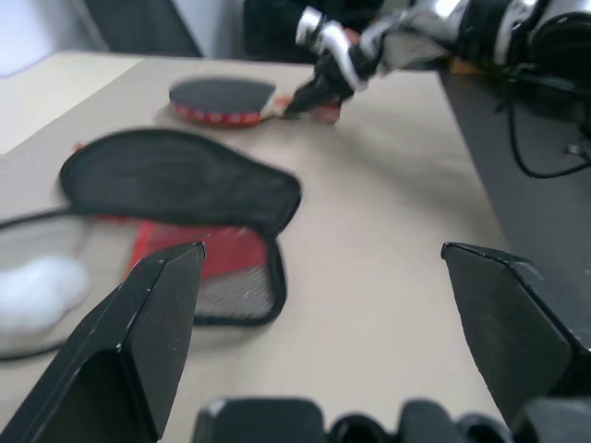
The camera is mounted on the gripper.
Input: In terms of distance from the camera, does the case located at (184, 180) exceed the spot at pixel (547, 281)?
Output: Yep
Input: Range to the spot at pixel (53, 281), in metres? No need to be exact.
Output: Approx. 0.25 metres
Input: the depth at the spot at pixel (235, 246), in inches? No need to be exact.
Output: Approx. 12 inches
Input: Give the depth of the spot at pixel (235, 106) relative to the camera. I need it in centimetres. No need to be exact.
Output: Approx. 52 centimetres
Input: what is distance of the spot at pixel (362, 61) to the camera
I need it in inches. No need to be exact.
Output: Approx. 18 inches
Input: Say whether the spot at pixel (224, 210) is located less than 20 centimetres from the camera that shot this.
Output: Nope
